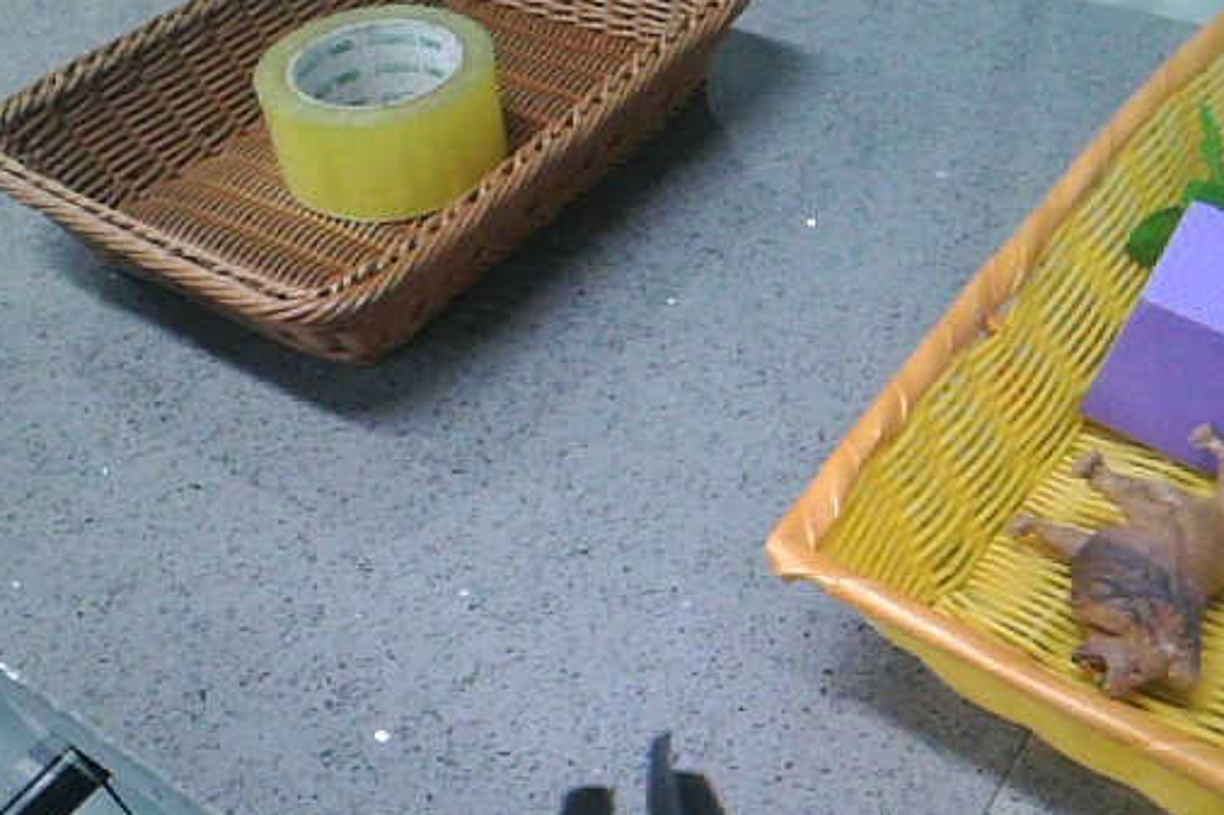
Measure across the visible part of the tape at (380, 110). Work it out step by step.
Physical size ≈ 10.5 cm
Opposite edges: (271, 141), (496, 85)
Size in pixels = √((496 - 271)² + (141 - 85)²) = 232 px
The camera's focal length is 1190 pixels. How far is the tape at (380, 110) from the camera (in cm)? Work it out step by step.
Depth = focal length × physical size / size in pixels = 1190 × 10.5 / 232 = 53.9 cm
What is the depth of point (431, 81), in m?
0.585
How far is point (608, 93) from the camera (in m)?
0.515
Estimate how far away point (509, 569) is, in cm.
43.5
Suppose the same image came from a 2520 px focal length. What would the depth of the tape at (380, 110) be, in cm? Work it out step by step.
Depth = focal length × physical size / size in pixels = 2520 × 10.5 / 232 = 114.1 cm
